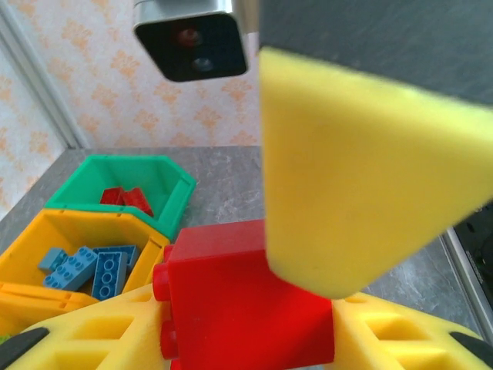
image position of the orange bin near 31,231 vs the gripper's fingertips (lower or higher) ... higher
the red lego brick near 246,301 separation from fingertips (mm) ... 21
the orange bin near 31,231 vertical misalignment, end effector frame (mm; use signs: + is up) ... -154
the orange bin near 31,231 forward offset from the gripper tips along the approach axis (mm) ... 256
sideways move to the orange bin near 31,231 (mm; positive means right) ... -284
